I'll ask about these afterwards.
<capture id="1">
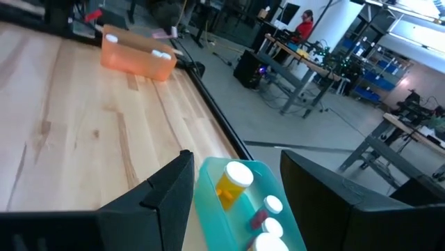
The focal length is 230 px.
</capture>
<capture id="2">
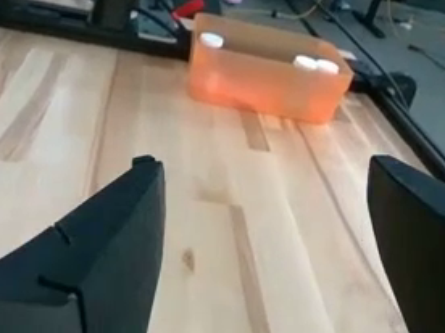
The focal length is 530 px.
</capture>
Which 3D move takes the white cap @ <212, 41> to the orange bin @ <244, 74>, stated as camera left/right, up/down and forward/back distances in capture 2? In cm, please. right by 3.5 cm, down by 3.7 cm and back by 0.5 cm
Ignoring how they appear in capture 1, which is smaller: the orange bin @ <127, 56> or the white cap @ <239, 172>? the white cap
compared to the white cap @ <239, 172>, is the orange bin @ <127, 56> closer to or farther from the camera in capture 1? farther
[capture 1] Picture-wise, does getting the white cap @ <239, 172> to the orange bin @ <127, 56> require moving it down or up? up
